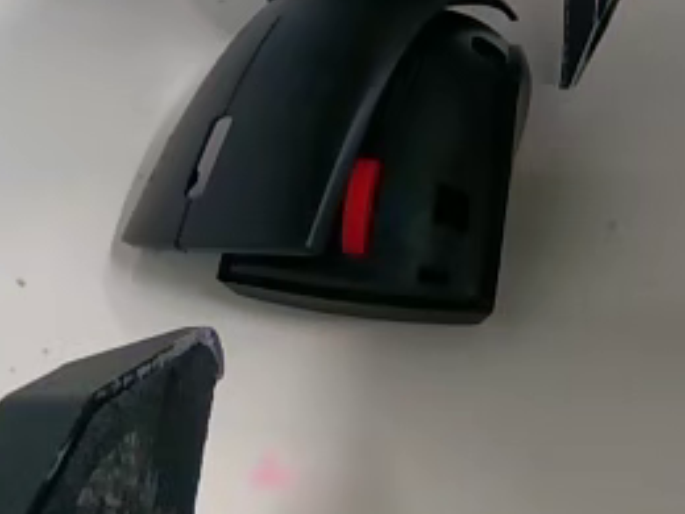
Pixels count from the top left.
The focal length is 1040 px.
which nearer point (x=88, y=43) or the red scroll wheel near (x=364, y=206): The red scroll wheel near (x=364, y=206).
nearer of point (x=106, y=296) and point (x=196, y=412): Point (x=196, y=412).
point (x=167, y=449) depth estimate: 9.1 cm.
point (x=333, y=146) camera depth: 21.8 cm.
